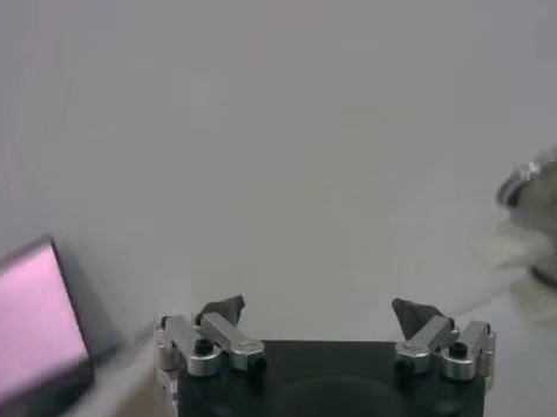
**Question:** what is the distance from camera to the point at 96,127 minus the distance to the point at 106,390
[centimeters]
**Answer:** 21.5

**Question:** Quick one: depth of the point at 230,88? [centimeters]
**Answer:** 66.5

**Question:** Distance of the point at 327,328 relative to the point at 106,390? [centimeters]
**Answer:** 35.7

